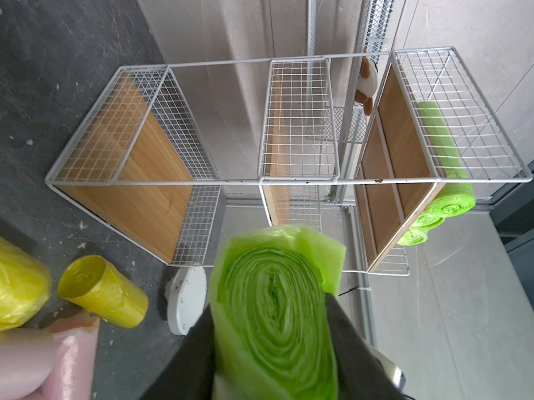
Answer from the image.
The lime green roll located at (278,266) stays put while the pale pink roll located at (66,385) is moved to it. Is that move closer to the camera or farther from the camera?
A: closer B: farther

A

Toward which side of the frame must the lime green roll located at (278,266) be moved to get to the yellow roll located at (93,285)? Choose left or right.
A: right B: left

B

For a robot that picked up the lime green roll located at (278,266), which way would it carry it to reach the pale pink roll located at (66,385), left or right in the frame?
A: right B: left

B

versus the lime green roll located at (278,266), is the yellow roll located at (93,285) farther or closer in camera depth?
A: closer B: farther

B

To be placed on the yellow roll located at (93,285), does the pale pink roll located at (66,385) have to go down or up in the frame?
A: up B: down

A

